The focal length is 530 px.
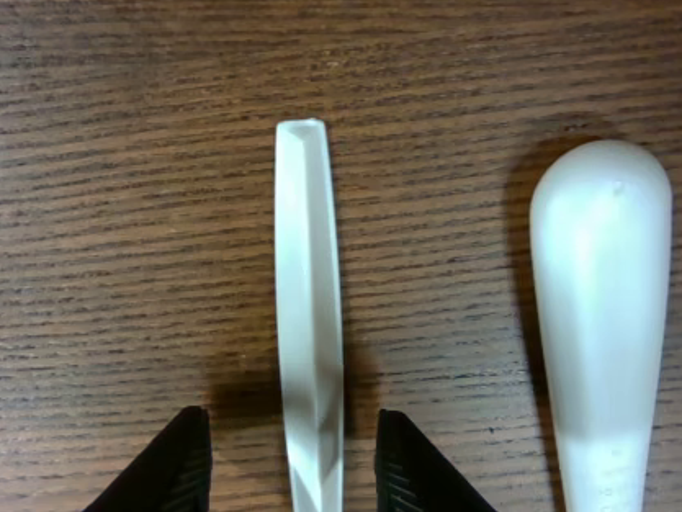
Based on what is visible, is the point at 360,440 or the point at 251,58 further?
the point at 360,440

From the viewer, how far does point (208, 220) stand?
87 millimetres

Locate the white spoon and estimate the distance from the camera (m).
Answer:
(309, 273), 0.090 m

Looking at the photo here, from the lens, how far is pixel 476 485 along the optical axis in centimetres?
11.0

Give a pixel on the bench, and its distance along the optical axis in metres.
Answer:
(20, 192), 0.082 metres

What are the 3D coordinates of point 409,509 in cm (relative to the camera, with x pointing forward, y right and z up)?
(7.3, 0.9, -3.4)

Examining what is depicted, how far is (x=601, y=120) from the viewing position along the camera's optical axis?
9.0cm

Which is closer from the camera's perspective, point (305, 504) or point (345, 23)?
point (345, 23)

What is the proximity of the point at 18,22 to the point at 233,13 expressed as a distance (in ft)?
0.106

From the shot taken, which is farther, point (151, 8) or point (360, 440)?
point (360, 440)

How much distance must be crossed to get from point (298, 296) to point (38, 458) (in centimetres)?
6.0

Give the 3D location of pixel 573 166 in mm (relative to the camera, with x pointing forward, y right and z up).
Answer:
(84, 35, 14)

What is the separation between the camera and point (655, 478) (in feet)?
0.376

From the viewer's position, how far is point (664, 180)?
8.6 centimetres

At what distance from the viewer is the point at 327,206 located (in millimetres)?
88

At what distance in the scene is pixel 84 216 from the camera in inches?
3.34

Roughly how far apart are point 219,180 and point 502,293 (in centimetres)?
5.3

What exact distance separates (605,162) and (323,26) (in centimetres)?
4.7

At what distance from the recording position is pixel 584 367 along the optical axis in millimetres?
94
